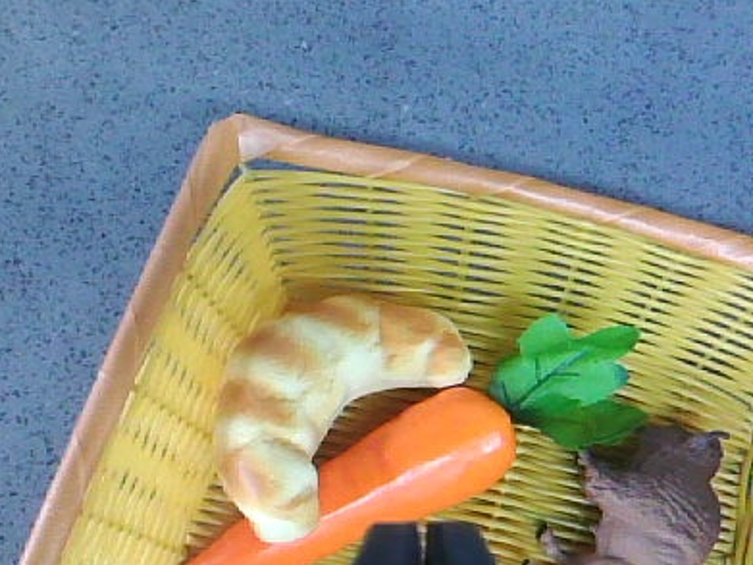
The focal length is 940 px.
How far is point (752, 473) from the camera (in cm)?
38.9
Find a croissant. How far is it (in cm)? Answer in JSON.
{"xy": [316, 402], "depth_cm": 34.3}
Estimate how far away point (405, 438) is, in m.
0.352
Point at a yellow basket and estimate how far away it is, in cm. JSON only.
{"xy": [178, 288], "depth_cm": 33.4}
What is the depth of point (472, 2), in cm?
46.4
